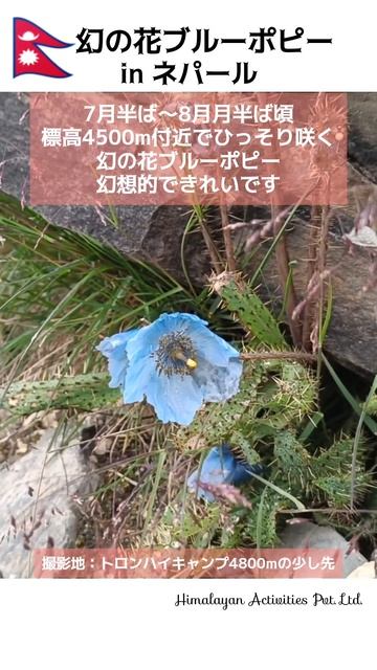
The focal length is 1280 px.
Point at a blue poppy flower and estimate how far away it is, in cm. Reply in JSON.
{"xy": [173, 365], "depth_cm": 60.1}
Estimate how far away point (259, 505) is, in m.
0.628
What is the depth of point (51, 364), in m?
0.769
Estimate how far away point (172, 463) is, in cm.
69.4
